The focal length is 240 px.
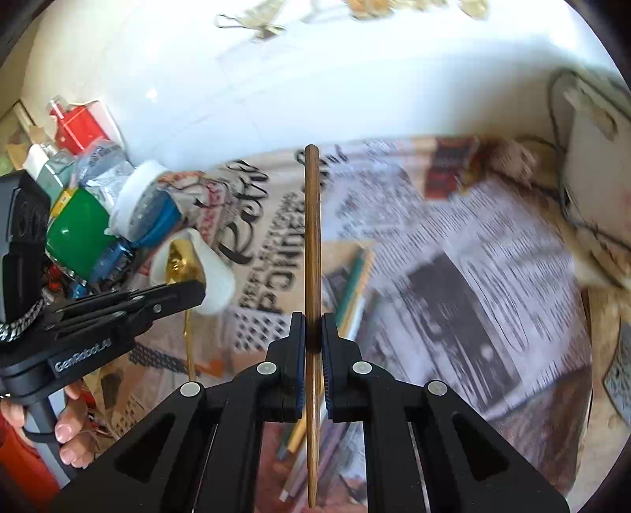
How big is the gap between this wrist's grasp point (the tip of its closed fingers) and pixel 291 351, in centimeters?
4.1

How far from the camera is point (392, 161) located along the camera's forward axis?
1.158ft

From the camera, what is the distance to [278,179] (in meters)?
0.45

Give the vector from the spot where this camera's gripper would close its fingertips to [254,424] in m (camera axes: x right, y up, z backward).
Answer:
(-0.016, -0.008, 0.075)

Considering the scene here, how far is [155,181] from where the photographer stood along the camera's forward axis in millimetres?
414

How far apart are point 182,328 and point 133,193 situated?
0.919ft

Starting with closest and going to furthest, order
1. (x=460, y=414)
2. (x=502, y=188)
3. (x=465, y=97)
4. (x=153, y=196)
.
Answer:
(x=460, y=414), (x=465, y=97), (x=502, y=188), (x=153, y=196)

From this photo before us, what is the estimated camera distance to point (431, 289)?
231mm

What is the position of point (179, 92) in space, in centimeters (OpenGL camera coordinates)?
(-24.1, 31.5, -32.7)

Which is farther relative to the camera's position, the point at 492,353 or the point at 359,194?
the point at 359,194

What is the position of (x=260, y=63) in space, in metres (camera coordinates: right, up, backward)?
(-0.072, 0.297, -0.273)

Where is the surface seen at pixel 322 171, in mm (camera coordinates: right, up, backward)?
(25, 159, -414)

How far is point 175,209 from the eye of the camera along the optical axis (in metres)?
0.47

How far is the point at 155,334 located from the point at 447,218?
481 mm

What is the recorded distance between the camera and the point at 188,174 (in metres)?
0.48

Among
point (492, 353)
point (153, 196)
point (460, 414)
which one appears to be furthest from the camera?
point (153, 196)

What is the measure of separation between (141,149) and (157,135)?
3.63 inches

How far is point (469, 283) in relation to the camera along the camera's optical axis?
0.22 m

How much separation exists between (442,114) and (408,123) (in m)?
0.06

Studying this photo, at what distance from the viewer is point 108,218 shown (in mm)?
456

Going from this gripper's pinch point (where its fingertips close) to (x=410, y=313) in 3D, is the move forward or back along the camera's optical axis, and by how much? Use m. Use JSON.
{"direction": "forward", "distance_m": 0.096}

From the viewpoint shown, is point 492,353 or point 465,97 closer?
point 492,353

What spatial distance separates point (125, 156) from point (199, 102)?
339mm

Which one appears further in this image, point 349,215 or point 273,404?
point 349,215

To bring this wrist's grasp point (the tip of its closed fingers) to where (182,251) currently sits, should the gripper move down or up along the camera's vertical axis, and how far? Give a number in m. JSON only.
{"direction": "up", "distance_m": 0.043}

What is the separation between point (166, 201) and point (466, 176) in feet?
1.88

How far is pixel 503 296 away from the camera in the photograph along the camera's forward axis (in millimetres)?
191
